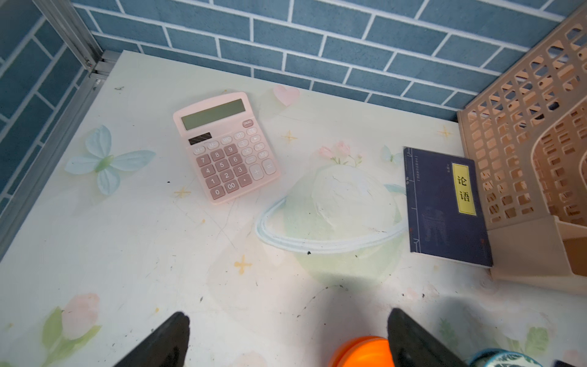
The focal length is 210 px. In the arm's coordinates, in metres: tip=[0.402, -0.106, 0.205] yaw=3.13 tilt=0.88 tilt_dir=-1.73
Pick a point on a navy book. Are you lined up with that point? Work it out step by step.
Navy book: pixel (445, 213)
Going straight down, the gripper lands at: (263, 297)
Offset right in the image ≈ 0.301 m
Offset up in the image ≈ 0.117 m
Image right, in the arm's axes = (cos(yaw), sin(yaw)) = (cos(3.13), sin(3.13)) = (-1.000, 0.012)
Image up, in the arm's axes = (-sin(yaw), cos(yaw)) = (-0.012, -1.000)
Move = offset right × image right + offset up × image up = 0.301 × (-1.000, 0.012) + 0.117 × (-0.012, -1.000) = (-0.302, -0.113) m
Target = tip + move = (0.402, -0.106) + (-0.302, -0.113) = (0.100, -0.219) m
Length of the move = √((-0.302)² + (-0.113)²) = 0.322 m
Lined up (within 0.02 m)? 0.322 ≥ 0.02, so no
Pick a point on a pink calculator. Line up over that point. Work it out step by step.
Pink calculator: pixel (231, 154)
Going straight down, the gripper lands at: (263, 297)
Offset right in the image ≈ -0.057 m
Offset up in the image ≈ 0.184 m
Image right, in the arm's axes = (cos(yaw), sin(yaw)) = (cos(3.13), sin(3.13)) = (-1.000, 0.012)
Image up, in the arm's axes = (-sin(yaw), cos(yaw)) = (-0.012, -1.000)
Move = offset right × image right + offset up × image up = -0.057 × (-1.000, 0.012) + 0.184 × (-0.012, -1.000) = (0.055, -0.185) m
Target = tip + move = (0.402, -0.106) + (0.055, -0.185) = (0.457, -0.291) m
Length of the move = √(0.055² + (-0.185)²) = 0.193 m
Lined up already (within 0.02 m)? 0.193 ≥ 0.02, so no
